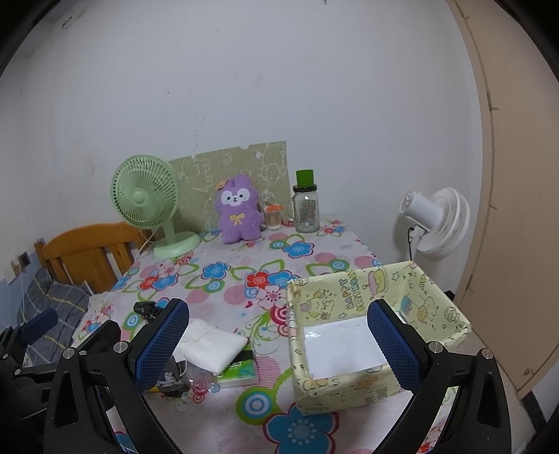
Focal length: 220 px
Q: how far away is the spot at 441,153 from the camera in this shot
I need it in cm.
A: Its depth is about 70.2 cm.
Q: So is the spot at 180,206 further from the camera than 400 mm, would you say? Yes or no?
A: Yes.
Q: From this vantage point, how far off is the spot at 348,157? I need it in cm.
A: Maybe 70.7 cm.
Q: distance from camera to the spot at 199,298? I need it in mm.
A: Roughly 416 mm.
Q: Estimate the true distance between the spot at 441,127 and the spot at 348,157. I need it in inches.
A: Estimated: 20.3 in.
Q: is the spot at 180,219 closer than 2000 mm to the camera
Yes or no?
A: Yes.
